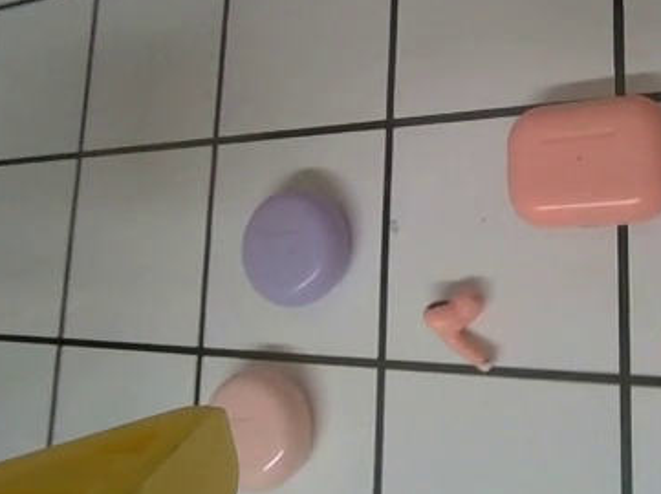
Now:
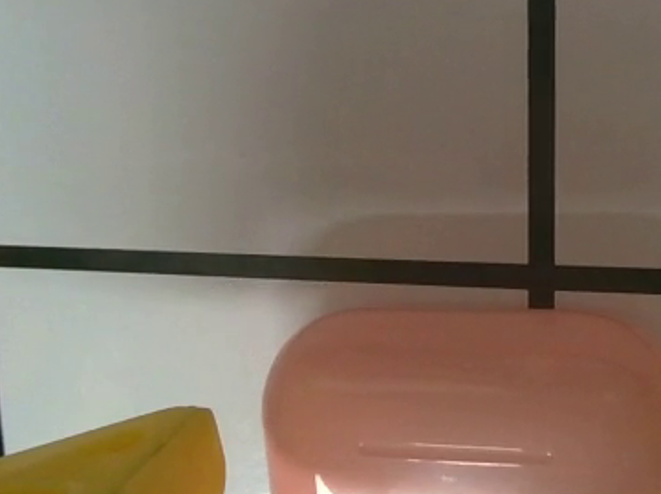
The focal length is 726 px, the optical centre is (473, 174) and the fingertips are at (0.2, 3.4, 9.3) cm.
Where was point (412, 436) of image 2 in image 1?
[563, 133]
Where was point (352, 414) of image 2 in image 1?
[540, 132]
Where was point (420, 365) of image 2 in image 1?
[567, 111]
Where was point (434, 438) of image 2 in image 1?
[571, 134]
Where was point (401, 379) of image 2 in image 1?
[559, 116]
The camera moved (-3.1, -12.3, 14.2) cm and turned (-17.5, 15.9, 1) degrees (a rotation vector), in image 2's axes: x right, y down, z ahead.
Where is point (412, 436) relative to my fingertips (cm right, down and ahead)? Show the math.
In image 1: (563, 133)
Lens distortion: small
Without the rotation = (563, 133) rotated by (17.5, -15.9, -1) degrees = (355, -103)
Disparity in y = -103 - 436 = -539 px
Pixels from centre = -103 - 174 = -277 px
Depth = (focal length * move down - pixels from centre * move ahead) / disparity = (726 * (-12.3) - (-277) * 14.2) / (-539) = (-8929.8 - (-3933.4)) / (-539) = -4996.4 / (-539) = 9.3 cm
Right of the camera = (x - centre x) * depth / focal length = (412 - 473) * 9.3 / 726 = -0.8 cm
Down from the camera = (y - centre y) * depth / focal length = (436 - 174) * 9.3 / 726 = 3.4 cm
From the fingertips = (right, down, depth) - fingertips = (-0.8, 3.4, 9.3) - (0.2, 3.4, 9.3) = (-1.0, 0.0, 0.0) cm
Between the fingers? yes
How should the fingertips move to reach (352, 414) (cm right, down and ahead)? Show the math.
In image 1: (540, 132)
Lens distortion: small
Without the rotation = (540, 132) rotated by (17.5, -15.9, -1) degrees = (330, -105)
Disparity in y = -105 - 414 = -519 px
Pixels from centre = -105 - 174 = -279 px
Depth = (focal length * move down - pixels from centre * move ahead) / disparity = (726 * (-12.3) - (-279) * 14.2) / (-519) = (-8929.8 - (-3961.8)) / (-519) = -4968 / (-519) = 9.6 cm
Right of the camera = (x - centre x) * depth / focal length = (352 - 473) * 9.6 / 726 = -1.6 cm
Down from the camera = (y - centre y) * depth / focal length = (414 - 174) * 9.6 / 726 = 3.2 cm
From the fingertips = (right, down, depth) - fingertips = (-1.6, 3.2, 9.6) - (0.2, 3.4, 9.3) = (-1.8, -0.2, 0.3) cm
Between the fingers? yes
